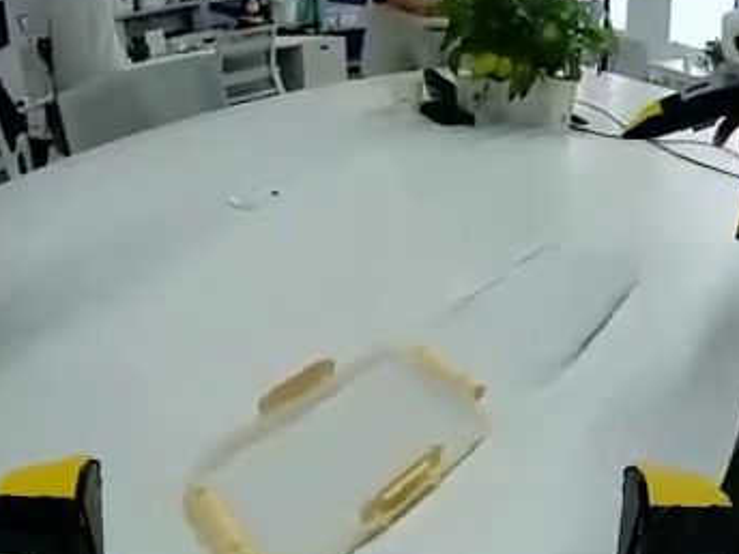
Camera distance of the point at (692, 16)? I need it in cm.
The point at (692, 16) sits about 376.9 cm away.
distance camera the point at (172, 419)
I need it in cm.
About 29.1 cm.
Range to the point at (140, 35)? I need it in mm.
4714 mm from the camera.
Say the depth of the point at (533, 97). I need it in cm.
82.5 cm or so.
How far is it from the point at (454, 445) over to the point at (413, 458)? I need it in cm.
Roughly 2.8 cm.
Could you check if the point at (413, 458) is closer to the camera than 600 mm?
Yes.
